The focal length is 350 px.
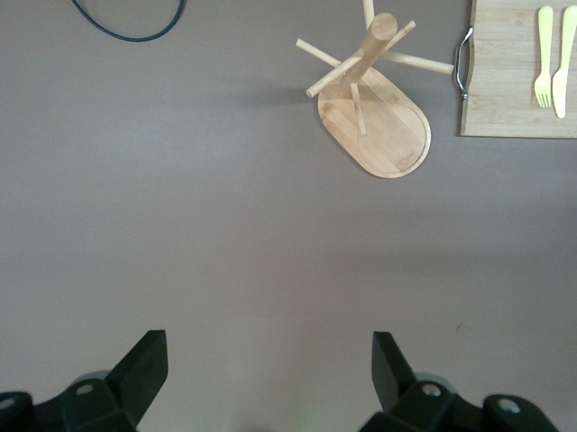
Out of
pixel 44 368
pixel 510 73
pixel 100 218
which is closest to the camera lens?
pixel 510 73

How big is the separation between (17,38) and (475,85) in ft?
2.558

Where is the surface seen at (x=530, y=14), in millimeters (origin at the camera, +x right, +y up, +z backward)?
(389, 334, -565)

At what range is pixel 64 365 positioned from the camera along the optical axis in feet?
2.241

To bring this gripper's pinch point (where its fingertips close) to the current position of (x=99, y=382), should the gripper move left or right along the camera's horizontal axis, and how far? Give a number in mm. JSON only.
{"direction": "left", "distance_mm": 50}

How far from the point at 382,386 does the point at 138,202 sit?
0.598 meters

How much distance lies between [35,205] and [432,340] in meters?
0.785

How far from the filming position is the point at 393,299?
2.155 ft

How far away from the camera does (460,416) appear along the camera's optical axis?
99 millimetres

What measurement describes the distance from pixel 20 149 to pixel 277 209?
47.2cm

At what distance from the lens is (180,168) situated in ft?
2.047

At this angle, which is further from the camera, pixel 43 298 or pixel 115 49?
pixel 43 298

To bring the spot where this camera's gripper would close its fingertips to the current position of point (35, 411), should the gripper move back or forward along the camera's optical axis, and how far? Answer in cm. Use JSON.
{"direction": "back", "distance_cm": 6.3}

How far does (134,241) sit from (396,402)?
24.67 inches

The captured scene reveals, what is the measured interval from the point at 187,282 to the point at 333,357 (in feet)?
1.032

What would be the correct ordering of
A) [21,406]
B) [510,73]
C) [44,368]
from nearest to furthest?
[21,406]
[510,73]
[44,368]

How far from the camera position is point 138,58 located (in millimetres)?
596

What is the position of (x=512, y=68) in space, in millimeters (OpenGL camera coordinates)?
(369, 253, -578)

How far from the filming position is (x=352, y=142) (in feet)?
1.982

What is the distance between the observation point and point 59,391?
27.22 inches

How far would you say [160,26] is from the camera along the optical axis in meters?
0.587

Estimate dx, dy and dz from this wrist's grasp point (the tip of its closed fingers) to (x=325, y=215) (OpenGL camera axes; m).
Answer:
(0.071, 0.070, -0.470)

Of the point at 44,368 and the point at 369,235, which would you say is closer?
the point at 369,235

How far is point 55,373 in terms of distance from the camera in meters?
0.686

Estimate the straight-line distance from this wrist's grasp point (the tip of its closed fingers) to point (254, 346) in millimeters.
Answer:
545

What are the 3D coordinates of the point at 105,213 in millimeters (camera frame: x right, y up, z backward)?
(-342, 11, -637)

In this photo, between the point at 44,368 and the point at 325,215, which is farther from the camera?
the point at 44,368
